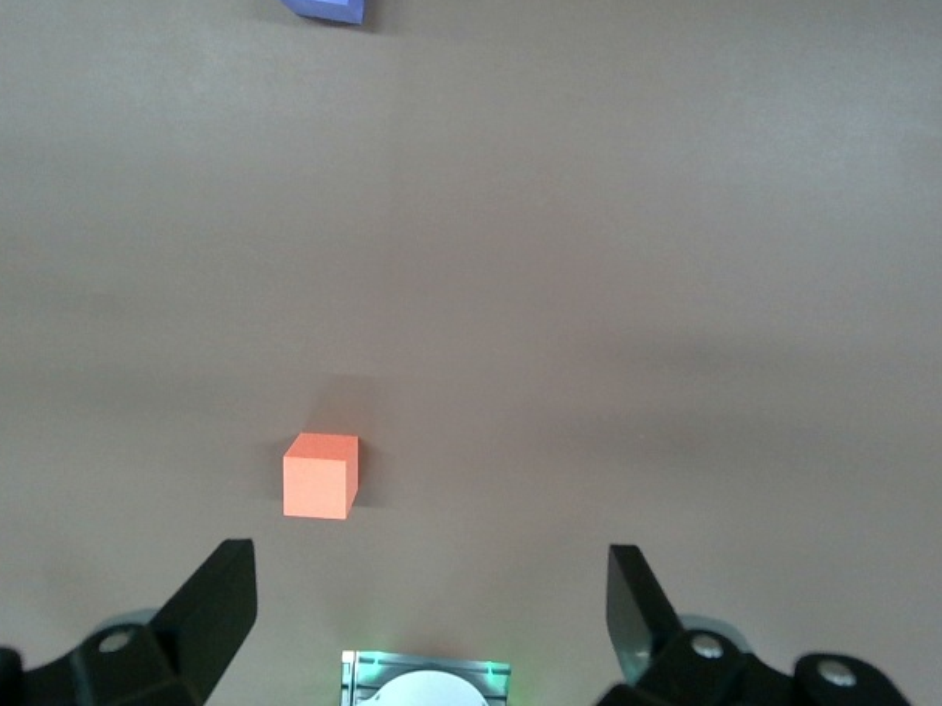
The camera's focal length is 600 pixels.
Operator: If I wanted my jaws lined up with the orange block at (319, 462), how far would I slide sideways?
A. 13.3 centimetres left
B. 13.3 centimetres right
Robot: A. 13.3 centimetres left
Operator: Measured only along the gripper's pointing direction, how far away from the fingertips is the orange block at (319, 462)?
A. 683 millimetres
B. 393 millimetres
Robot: B. 393 millimetres
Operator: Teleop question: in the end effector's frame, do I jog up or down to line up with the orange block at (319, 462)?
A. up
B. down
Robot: B. down
